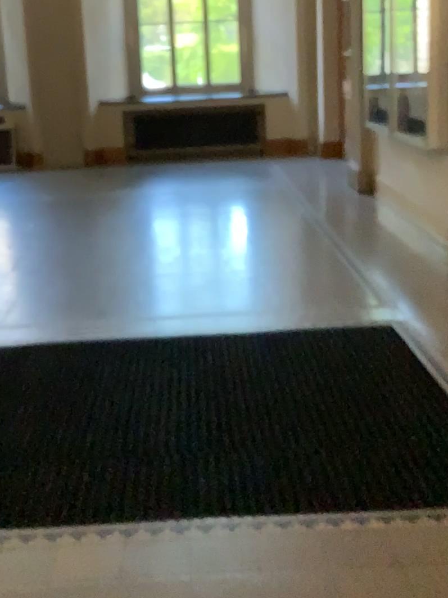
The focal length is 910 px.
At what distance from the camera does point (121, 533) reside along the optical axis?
290cm

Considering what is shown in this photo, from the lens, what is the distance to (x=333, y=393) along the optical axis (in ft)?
13.1

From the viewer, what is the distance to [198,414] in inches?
151

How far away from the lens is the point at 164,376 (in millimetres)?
4330

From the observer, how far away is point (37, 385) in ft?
13.9

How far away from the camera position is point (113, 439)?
3.61 m

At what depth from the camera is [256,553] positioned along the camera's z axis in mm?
2756

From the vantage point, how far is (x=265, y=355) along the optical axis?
4.56 meters
